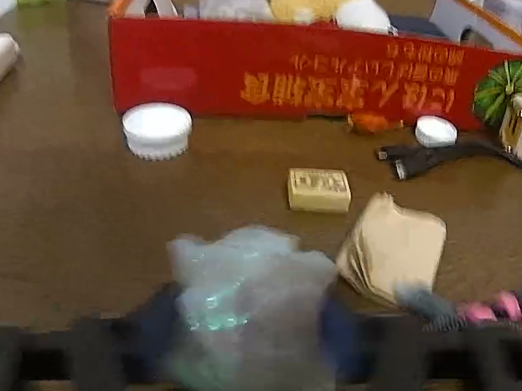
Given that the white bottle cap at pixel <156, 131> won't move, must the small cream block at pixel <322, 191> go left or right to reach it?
Left.
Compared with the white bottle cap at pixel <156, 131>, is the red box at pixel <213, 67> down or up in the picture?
Up.
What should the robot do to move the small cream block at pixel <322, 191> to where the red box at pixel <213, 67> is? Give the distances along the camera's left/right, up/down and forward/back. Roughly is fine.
Left 61 mm, up 77 mm, forward 53 mm.
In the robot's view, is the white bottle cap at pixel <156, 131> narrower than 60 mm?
Yes.
